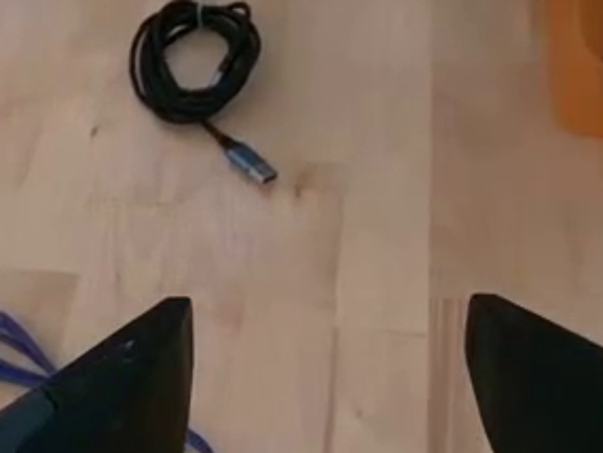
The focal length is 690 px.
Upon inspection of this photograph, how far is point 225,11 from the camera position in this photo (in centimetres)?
41.8

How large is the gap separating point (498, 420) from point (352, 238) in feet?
0.89

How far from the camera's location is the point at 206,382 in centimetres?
33.2

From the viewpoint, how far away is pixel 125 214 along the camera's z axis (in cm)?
37.8

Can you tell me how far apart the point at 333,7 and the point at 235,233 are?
0.17m

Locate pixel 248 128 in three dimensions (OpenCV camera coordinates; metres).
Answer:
(-0.032, -0.058, 0.400)

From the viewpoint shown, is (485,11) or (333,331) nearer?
(333,331)

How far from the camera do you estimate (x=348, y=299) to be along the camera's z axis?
1.146 ft

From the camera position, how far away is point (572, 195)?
371 millimetres

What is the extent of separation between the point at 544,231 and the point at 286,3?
0.711 feet

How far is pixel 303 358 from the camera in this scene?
0.34m

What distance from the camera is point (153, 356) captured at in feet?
0.27

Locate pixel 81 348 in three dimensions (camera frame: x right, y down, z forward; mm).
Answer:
(-112, 62, 343)

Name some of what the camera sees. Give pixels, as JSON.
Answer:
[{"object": "purple-blue cable", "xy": [7, 343]}]

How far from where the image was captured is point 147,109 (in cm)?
41.1

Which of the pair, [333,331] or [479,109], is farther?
[479,109]

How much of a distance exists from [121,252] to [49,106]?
0.12 m

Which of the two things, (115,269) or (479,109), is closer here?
(115,269)
